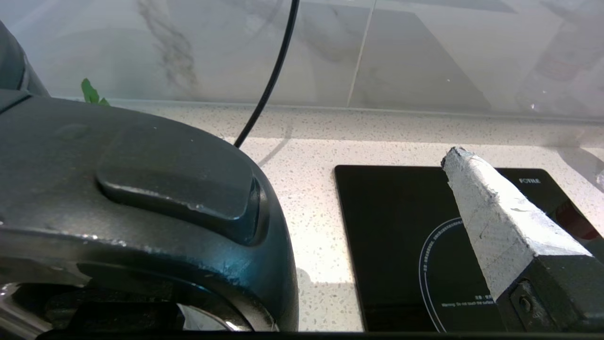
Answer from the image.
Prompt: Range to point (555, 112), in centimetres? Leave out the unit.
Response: 45.8

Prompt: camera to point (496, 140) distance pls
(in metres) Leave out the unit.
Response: 0.463

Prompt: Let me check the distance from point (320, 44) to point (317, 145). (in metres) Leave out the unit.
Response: 0.129

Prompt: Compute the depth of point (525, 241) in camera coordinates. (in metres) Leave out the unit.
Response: 0.079

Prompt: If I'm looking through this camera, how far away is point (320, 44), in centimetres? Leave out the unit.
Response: 34.9

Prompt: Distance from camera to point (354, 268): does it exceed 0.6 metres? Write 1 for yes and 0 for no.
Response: 0

